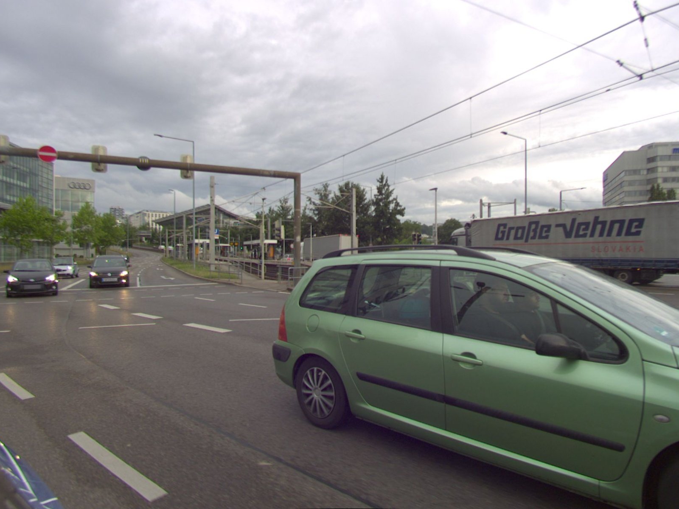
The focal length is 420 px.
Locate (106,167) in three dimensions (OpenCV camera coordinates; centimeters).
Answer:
(-928, -337, 1714)

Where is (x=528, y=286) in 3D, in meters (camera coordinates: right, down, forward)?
(1.66, 0.27, 3.68)

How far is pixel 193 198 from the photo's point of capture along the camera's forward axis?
3741 cm

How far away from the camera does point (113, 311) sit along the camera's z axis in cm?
1199

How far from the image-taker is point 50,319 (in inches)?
417

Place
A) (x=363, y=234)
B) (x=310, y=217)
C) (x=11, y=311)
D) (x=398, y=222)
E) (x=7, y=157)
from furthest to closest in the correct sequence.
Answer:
(x=310, y=217), (x=363, y=234), (x=398, y=222), (x=7, y=157), (x=11, y=311)

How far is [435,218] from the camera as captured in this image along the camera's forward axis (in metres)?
23.7

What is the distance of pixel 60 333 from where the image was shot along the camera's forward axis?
28.5 ft

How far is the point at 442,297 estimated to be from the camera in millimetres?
3565

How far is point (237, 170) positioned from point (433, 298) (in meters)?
17.0

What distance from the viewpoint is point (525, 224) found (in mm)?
26565

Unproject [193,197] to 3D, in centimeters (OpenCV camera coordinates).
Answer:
(-1276, -492, 3740)

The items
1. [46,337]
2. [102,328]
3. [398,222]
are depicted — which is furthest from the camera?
[398,222]

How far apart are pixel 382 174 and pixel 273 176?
1611 inches

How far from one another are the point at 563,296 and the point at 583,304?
16 cm

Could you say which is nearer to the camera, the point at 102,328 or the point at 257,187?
the point at 102,328

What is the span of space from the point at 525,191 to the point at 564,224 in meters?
12.5

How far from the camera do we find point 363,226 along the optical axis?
7061 centimetres

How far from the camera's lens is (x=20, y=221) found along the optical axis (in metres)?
55.2

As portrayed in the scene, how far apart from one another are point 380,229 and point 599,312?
5443cm

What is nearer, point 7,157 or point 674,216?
point 7,157

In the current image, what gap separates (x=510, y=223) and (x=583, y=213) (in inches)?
193

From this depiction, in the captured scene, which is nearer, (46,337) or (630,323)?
(630,323)
